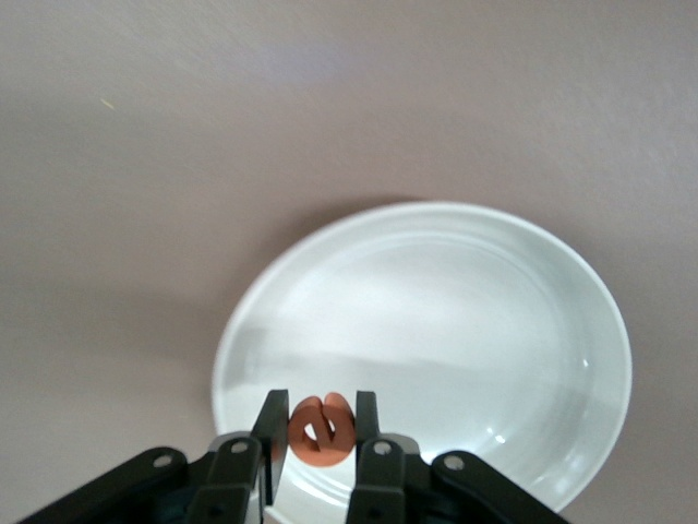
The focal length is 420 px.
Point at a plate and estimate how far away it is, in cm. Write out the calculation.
Position in the image: (449, 308)
Edges: (244, 295), (630, 384)
Size in the image = √((630 − 244)² + (384 − 295)²) = 396 px
Real size ≈ 18.5 cm
Distance = focal length × real size / size in the image = 420 × 18.5 / 396 = 19.6 cm
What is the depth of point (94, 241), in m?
0.20
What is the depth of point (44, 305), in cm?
20.8
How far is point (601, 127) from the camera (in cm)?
19.0
